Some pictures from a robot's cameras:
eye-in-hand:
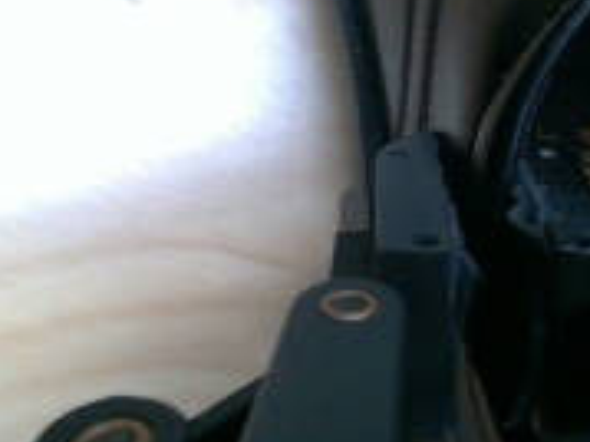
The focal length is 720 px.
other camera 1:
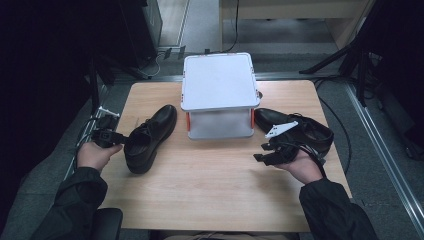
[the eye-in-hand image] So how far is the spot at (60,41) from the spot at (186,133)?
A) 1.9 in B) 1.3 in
B)
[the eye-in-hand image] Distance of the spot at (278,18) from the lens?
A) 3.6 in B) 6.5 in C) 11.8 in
B)
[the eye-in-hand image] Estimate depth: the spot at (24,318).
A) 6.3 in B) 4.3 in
A)
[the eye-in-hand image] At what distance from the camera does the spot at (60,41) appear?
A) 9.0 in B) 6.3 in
B)
